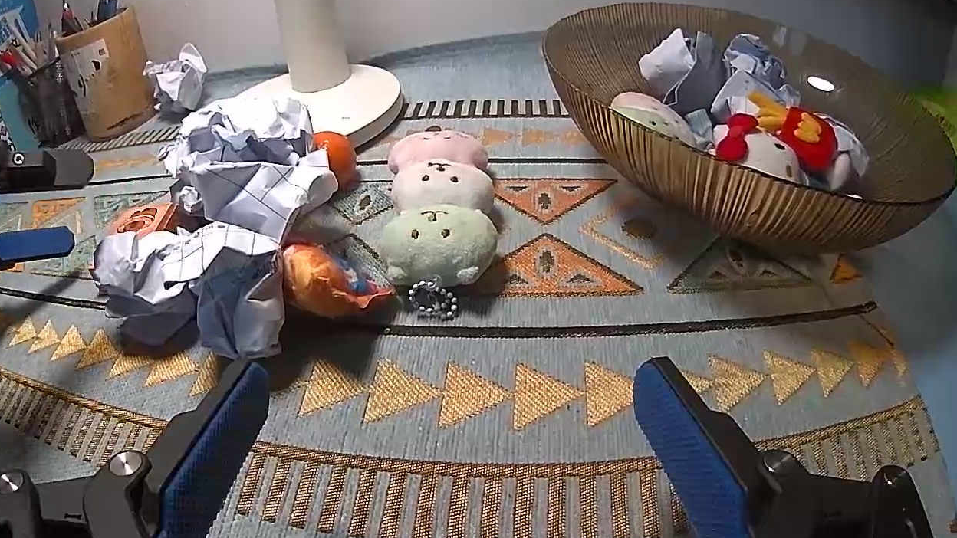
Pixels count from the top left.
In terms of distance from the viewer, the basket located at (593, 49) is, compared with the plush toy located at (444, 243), farther.
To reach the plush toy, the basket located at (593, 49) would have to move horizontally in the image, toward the left.
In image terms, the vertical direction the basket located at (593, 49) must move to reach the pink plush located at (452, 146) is down.
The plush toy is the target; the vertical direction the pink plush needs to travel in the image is down.
